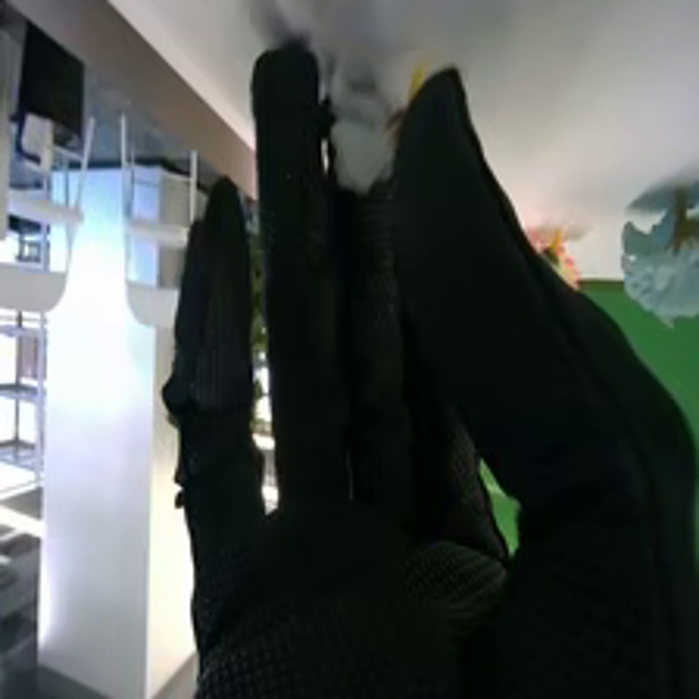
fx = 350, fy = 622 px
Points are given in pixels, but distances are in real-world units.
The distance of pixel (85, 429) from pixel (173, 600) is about 1.08 meters.
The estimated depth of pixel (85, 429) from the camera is 2.86 meters.
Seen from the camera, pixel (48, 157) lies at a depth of 1.55 meters.
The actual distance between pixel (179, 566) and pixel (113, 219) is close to 1.75 meters.
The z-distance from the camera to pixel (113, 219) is 2.84 meters.
